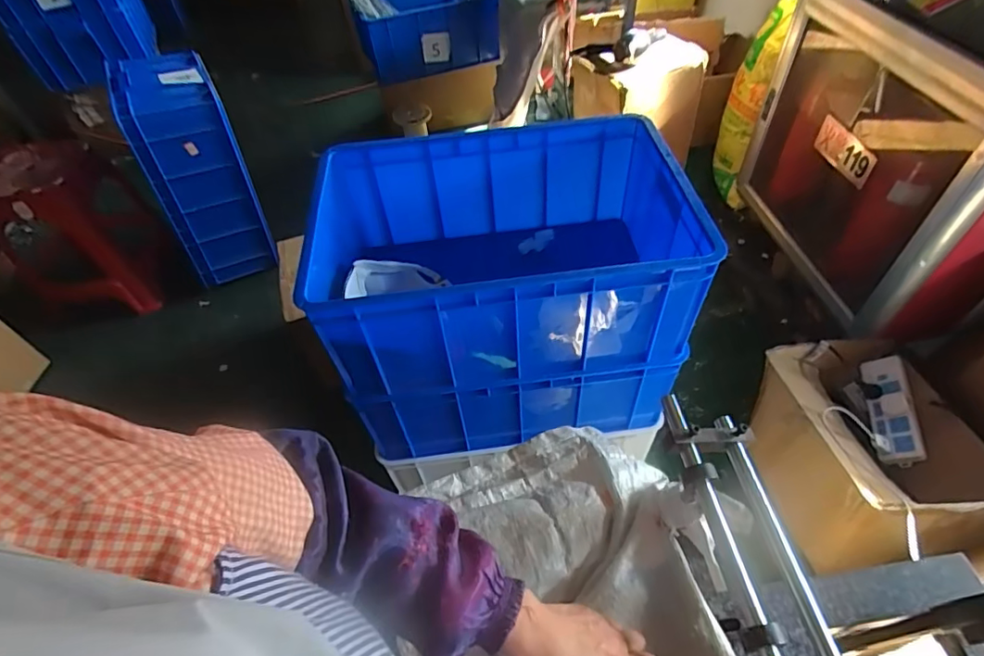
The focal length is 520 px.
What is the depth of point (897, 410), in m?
1.085
